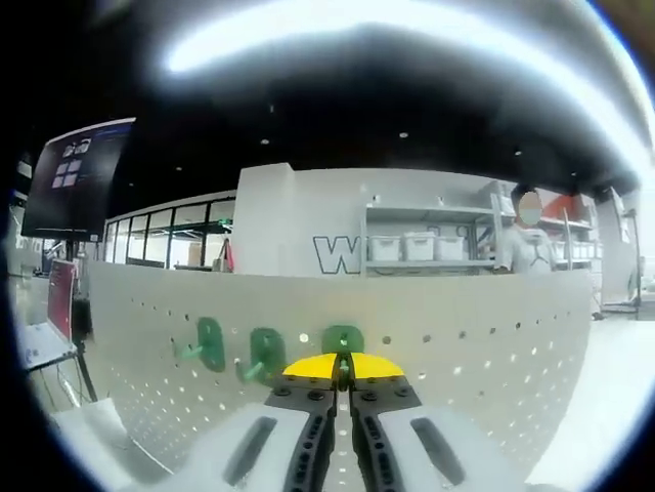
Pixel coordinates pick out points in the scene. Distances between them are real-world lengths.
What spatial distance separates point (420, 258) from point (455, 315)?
197.8 centimetres

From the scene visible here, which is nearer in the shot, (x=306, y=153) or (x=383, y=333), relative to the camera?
(x=383, y=333)

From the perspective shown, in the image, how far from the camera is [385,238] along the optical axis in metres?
2.02

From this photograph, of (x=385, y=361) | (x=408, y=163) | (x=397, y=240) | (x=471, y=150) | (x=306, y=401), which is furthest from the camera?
(x=408, y=163)

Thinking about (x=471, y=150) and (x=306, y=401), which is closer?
(x=306, y=401)

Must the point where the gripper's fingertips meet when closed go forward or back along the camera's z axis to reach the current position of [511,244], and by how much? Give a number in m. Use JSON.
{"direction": "forward", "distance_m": 0.966}

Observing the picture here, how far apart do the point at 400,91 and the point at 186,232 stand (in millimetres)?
4421

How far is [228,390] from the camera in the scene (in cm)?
12.8

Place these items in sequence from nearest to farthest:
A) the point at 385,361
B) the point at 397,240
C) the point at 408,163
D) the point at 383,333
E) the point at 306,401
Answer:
1. the point at 306,401
2. the point at 385,361
3. the point at 383,333
4. the point at 397,240
5. the point at 408,163

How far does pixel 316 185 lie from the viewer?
2.84 metres

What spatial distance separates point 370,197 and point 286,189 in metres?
1.18

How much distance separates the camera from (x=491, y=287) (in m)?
0.12

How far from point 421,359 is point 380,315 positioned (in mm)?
41

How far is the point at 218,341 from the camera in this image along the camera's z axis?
133 millimetres

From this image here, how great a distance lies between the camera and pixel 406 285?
0.13 metres

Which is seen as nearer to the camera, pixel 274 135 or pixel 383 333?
pixel 383 333

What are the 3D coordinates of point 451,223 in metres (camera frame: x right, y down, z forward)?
(1.468, -0.366, 2.587)

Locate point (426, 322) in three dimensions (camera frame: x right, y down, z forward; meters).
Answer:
(0.053, 0.044, 0.122)

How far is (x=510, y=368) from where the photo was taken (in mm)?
111

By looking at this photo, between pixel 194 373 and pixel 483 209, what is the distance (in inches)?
104.65

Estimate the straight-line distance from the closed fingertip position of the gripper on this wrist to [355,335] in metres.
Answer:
0.008

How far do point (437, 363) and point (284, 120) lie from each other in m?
2.49

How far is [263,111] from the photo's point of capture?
71.95 inches

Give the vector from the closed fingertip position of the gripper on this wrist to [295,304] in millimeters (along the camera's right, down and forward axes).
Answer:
(-40, -22, 4)

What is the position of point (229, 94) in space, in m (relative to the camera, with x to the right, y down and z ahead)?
(-1.100, -1.556, 1.521)

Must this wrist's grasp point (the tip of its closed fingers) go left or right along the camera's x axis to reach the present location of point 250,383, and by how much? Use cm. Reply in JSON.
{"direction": "left", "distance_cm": 7.7}

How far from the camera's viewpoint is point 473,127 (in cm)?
183.7
